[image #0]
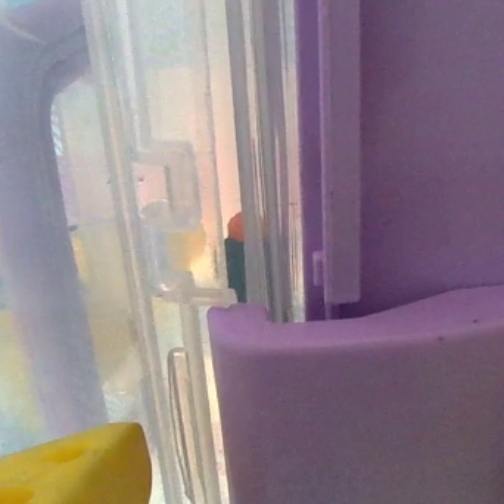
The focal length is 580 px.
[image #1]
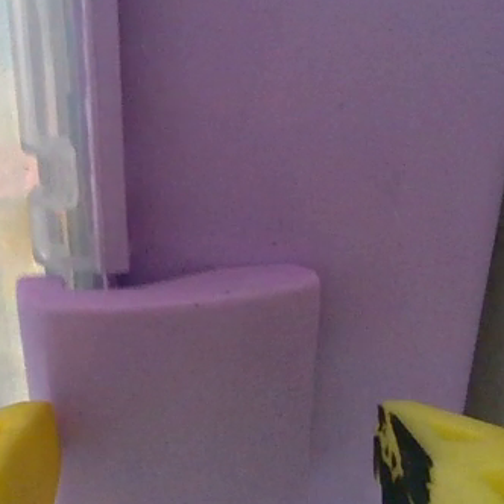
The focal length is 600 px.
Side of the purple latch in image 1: left.
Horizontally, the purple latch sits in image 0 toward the right.
